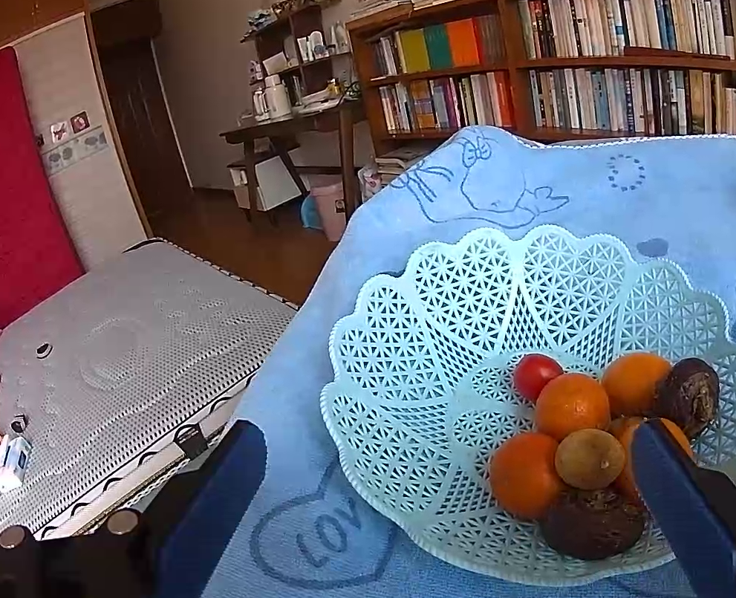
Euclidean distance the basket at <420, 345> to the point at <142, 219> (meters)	3.53
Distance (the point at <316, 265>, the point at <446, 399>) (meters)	2.17
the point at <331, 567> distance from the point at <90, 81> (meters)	3.75
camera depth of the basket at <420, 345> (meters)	0.26
